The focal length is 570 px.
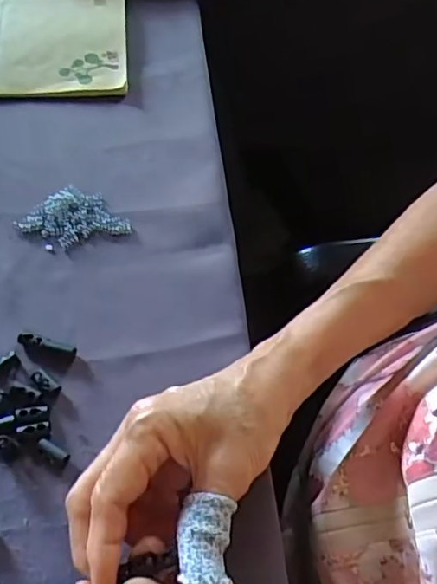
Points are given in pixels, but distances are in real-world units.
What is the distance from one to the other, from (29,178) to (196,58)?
0.191 m

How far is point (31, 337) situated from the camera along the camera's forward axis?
354 mm

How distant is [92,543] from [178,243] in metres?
0.209

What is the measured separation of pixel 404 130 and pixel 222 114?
0.235m

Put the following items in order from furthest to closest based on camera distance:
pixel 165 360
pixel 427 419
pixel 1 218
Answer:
1. pixel 1 218
2. pixel 165 360
3. pixel 427 419

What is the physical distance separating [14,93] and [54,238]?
0.512 feet

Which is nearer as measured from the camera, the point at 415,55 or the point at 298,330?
the point at 298,330

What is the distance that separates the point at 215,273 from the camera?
1.280 ft

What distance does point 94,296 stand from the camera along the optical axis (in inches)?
14.92

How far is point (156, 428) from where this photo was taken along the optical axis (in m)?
0.259

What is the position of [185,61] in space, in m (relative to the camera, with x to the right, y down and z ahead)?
(-0.029, -0.204, 0.502)

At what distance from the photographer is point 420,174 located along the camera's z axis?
785 mm

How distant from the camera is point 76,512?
0.266m

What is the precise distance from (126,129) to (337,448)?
28.8 cm

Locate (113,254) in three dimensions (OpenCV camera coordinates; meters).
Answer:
(-0.072, -0.026, 0.395)

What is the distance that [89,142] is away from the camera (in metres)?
0.449

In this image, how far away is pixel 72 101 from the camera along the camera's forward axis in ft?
1.548

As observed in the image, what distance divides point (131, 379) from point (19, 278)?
107mm

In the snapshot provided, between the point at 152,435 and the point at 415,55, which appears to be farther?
the point at 415,55

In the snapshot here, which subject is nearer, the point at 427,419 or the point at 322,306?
the point at 427,419

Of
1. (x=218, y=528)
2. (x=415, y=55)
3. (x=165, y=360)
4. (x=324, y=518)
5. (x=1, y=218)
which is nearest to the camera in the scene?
(x=218, y=528)

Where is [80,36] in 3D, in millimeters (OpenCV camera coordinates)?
(-120, -222, 492)

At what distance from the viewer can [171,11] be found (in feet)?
1.744
